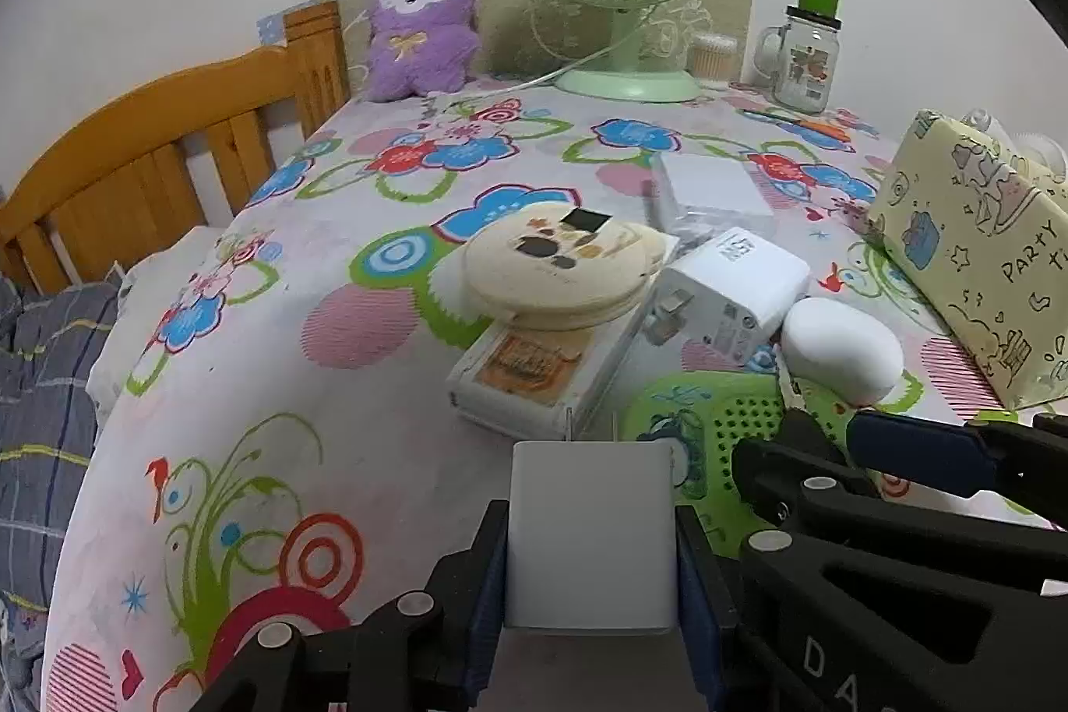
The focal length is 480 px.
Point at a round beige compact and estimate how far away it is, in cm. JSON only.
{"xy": [553, 266], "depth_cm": 17.1}
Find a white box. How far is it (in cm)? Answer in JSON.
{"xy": [592, 530], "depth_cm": 10.1}
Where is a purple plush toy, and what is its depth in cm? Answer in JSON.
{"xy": [424, 41], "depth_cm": 40.3}
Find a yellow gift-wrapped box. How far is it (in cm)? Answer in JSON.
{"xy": [981, 231], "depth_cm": 17.0}
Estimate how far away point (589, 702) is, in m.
0.103
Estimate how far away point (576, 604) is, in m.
0.092
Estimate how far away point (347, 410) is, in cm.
16.0
